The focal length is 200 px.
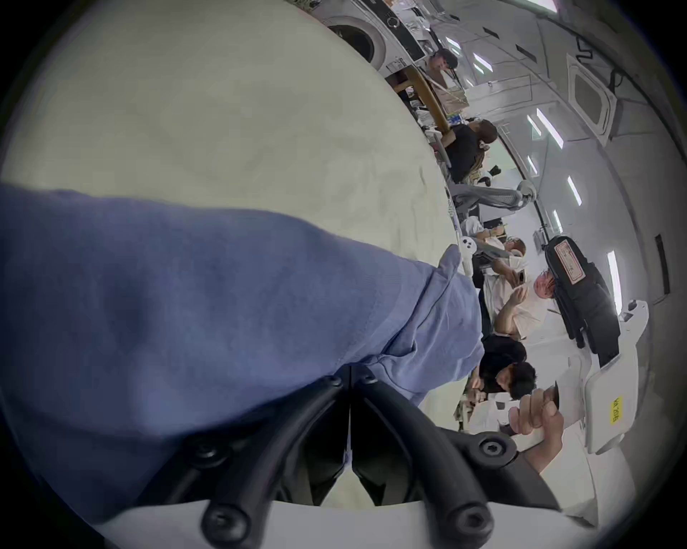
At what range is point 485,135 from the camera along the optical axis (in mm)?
1035

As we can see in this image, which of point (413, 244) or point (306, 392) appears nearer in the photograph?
point (306, 392)

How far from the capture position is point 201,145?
6.0 centimetres

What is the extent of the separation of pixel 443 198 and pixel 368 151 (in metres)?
0.475

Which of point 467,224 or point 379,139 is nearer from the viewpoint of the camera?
point 379,139

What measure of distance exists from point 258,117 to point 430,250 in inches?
10.25

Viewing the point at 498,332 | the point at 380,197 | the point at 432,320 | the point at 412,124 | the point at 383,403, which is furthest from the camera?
the point at 498,332

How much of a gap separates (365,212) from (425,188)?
0.918ft

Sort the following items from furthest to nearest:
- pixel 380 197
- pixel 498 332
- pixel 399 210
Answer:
pixel 498 332 → pixel 399 210 → pixel 380 197

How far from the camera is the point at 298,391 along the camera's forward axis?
3.07 inches

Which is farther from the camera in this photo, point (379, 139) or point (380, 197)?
point (379, 139)

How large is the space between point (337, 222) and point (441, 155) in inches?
50.90

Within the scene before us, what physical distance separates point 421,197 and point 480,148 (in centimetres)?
143.0

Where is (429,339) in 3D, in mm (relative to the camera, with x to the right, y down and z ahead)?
(66, 50, 144)

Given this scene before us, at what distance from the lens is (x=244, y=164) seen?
77 millimetres

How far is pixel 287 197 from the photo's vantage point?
0.316 feet

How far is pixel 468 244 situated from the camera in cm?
56.8

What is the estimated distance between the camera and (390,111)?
0.340 meters

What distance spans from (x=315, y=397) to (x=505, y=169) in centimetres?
555.1

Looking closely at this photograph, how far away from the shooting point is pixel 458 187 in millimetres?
1176

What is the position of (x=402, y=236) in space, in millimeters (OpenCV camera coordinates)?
(59, -39, 198)

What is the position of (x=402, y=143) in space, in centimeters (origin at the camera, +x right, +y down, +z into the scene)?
(10.8, -24.2, 31.4)

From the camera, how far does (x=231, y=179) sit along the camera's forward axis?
0.071 metres
